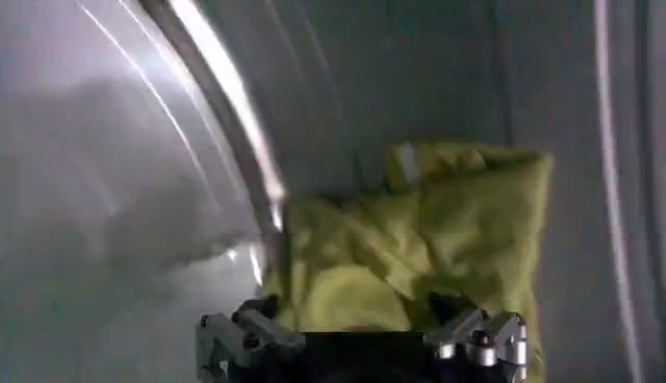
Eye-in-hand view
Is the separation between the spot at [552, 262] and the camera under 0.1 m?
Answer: no
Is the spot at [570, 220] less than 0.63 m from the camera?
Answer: yes
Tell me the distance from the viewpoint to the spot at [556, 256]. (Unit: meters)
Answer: About 0.263 m.
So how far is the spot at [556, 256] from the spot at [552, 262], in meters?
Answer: It comes to 0.006 m.
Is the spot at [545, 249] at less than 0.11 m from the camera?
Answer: no
